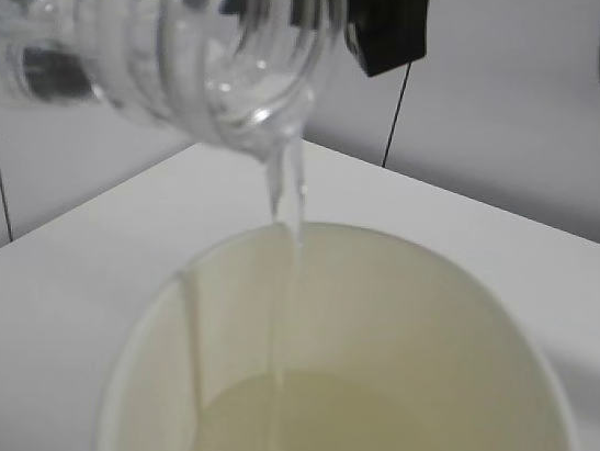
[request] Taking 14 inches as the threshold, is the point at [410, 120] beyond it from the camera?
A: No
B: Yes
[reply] B
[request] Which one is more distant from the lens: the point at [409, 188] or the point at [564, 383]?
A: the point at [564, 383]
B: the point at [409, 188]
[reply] B
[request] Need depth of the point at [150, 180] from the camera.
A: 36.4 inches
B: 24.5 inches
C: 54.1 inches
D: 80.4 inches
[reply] B
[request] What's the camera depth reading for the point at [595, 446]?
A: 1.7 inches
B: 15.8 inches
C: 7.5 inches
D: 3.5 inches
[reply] B
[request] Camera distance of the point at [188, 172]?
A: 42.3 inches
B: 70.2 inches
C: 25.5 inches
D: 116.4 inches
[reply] C
